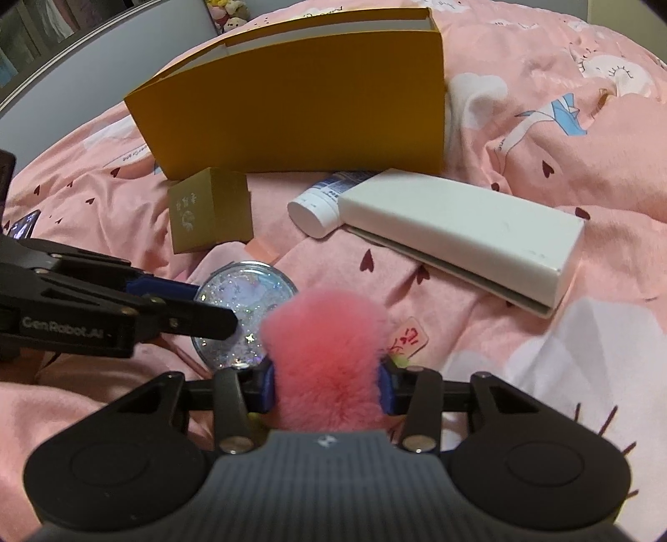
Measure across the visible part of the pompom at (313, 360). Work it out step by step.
Physical size ≈ 4.1 cm
Endpoints: (271, 360), (380, 360)
Size in pixels = 380 − 271 = 109 px
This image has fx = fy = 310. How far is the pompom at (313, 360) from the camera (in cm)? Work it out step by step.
Depth = focal length × physical size / size in pixels = 310 × 4.1 / 109 = 11.7 cm
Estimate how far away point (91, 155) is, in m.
0.329
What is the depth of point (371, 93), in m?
0.191
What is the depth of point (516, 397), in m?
0.070
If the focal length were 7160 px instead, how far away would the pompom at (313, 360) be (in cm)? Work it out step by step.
Depth = focal length × physical size / size in pixels = 7160 × 4.1 / 109 = 269.3 cm
